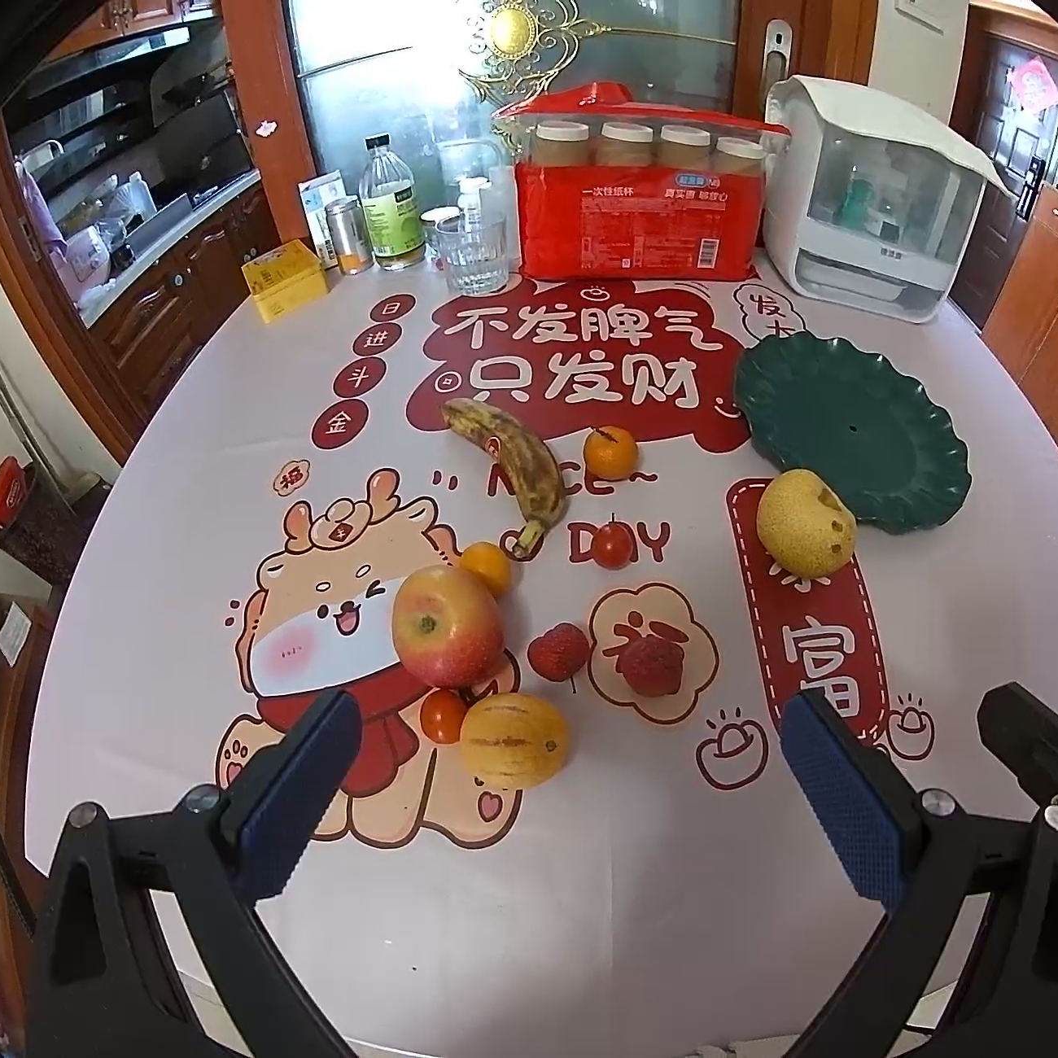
Starting a slow downward pan at the top of the picture, which would a viewer see before the other: the small orange at pixel column 610, row 453 or the red apple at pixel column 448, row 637?
the small orange
After a 90-degree clockwise rotation of the image, is the red apple positioned below or above the small orange at pixel column 610, row 453?
above
If a robot that mixes up left and right were told to grab the one on the left in this view, which of the red apple or the small orange at pixel column 610, row 453 would it grab?
the small orange
If someone assumed the red apple was exactly as large as the strawberry at pixel column 557, row 655, would they underestimate or overestimate the size of the red apple?
underestimate
If the red apple and the strawberry at pixel column 557, row 655 were each laid flat in a case, which would need the longer case, the red apple or the strawberry at pixel column 557, row 655?
the red apple
